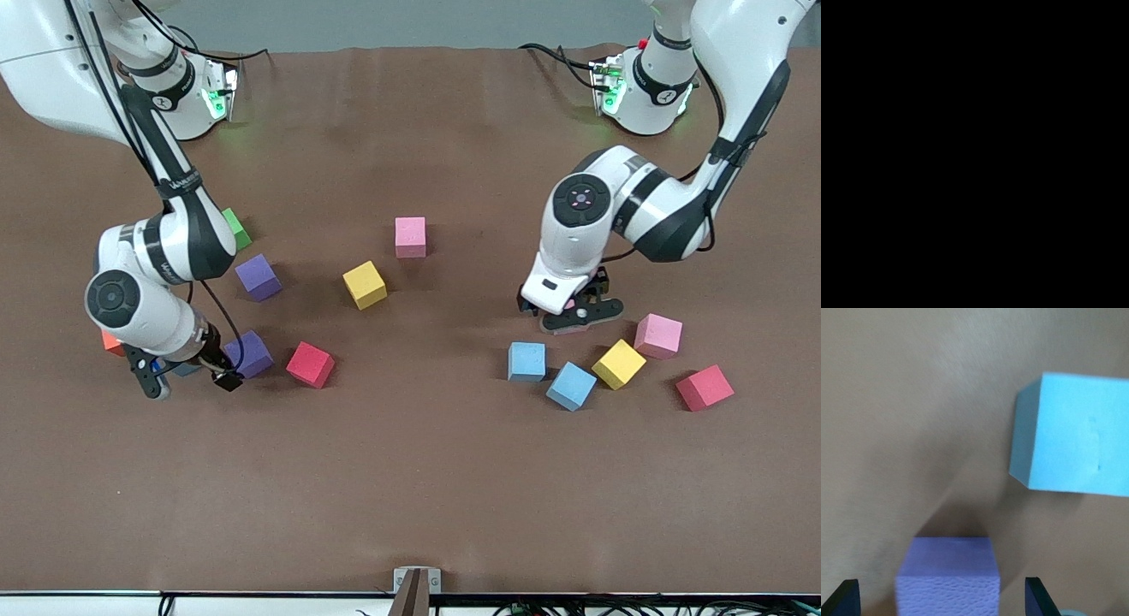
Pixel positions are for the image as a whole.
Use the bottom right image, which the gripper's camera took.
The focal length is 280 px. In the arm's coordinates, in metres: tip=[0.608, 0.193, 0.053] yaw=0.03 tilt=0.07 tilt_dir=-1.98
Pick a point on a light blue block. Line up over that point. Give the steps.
Light blue block: pixel (1082, 435)
Where the gripper would land: (942, 582)
Offset right in the image ≈ 0.076 m
Offset up in the image ≈ 0.084 m
Image right, in the arm's axes = (cos(yaw), sin(yaw)) = (cos(0.03), sin(0.03)) = (1.000, 0.030)
Image up, in the arm's axes = (-sin(yaw), cos(yaw)) = (-0.030, 1.000)
Move = offset right × image right + offset up × image up = 0.076 × (1.000, 0.030) + 0.084 × (-0.030, 1.000) = (0.073, 0.086) m
Target = tip + move = (0.608, 0.193) + (0.073, 0.086) = (0.681, 0.279) m
Distance to move = √(0.073² + 0.086²) = 0.113 m
Already lined up (within 0.02 m)? 0.113 ≥ 0.02, so no
